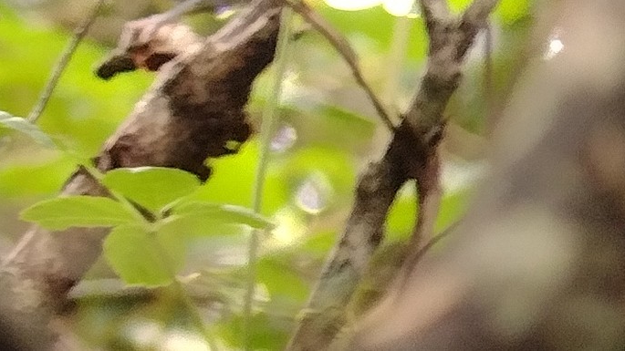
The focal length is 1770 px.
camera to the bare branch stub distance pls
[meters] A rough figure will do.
Approx. 0.76 m.
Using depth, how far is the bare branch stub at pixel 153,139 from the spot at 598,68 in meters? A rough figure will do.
Approx. 0.33 m.
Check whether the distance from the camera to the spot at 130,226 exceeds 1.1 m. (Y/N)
N.
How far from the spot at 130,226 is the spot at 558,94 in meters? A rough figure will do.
Approx. 0.24 m.
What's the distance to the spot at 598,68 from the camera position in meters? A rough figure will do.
Approx. 0.45 m.
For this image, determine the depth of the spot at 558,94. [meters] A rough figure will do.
Approx. 0.45 m.
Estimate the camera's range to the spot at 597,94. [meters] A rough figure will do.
Approx. 0.45 m.
